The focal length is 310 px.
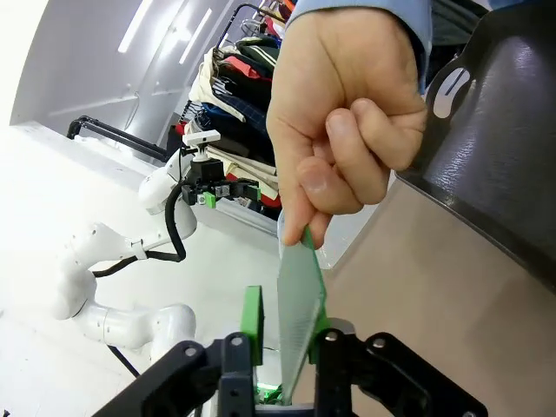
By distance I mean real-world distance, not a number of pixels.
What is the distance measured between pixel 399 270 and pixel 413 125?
30.8cm

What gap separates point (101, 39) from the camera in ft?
6.85

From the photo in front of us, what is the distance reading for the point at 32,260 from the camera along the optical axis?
174.5 cm

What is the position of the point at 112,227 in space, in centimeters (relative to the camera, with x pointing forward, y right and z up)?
(175.2, -102.1, -7.4)

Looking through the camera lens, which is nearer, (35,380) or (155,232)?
(155,232)

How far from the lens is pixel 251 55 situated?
1.52 m

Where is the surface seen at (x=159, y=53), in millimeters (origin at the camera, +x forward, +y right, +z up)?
(3528, -1554, 2110)

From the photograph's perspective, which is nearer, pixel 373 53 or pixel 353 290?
pixel 373 53

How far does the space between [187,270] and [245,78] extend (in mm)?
1210

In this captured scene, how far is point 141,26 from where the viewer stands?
2.63 meters

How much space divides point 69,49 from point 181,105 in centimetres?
407.6

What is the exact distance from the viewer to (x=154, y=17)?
2.78 meters

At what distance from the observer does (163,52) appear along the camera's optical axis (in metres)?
3.65

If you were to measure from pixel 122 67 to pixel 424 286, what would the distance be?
135.80 inches

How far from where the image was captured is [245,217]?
2205 millimetres

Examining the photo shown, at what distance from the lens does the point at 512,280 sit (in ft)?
0.81

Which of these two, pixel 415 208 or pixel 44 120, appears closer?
pixel 415 208

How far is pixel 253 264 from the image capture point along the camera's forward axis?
1979 millimetres

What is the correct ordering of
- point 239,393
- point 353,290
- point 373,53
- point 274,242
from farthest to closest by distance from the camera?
point 274,242 → point 353,290 → point 373,53 → point 239,393

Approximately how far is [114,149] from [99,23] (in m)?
1.13

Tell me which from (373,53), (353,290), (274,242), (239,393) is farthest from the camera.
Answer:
(274,242)

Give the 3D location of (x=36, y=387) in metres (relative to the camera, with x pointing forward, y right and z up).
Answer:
(2.020, -2.331, -1.660)

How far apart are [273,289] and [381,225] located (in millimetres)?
1615
